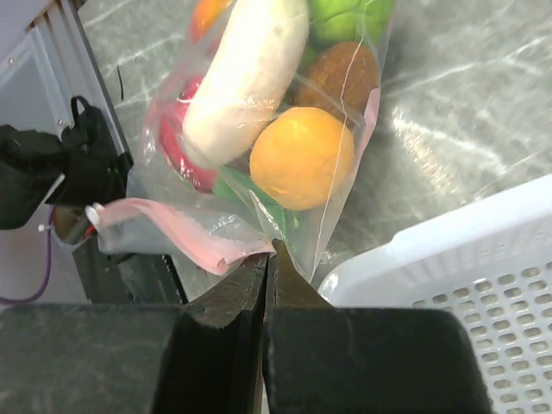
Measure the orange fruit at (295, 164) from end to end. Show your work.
Actual span ≈ 6.1 cm
Edges: (269, 197), (335, 117)
Apparent span = √((335 - 269)² + (197 - 117)²) = 104 px
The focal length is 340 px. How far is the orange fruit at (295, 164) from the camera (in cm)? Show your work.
Depth = focal length × actual span / apparent span = 340 × 6.1 / 104 = 19.9 cm
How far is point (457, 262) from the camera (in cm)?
26.0
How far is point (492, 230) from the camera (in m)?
0.168
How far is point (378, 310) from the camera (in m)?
0.034
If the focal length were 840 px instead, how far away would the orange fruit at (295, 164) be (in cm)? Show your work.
Depth = focal length × actual span / apparent span = 840 × 6.1 / 104 = 49.3 cm
